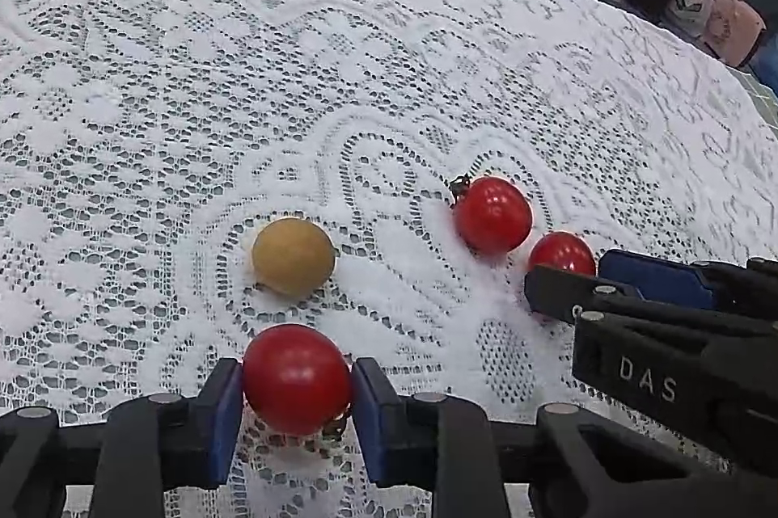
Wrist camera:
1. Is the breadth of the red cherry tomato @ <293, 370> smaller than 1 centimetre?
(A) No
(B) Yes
A
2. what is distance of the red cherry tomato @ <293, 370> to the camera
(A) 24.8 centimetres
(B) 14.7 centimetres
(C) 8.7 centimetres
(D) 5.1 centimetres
B
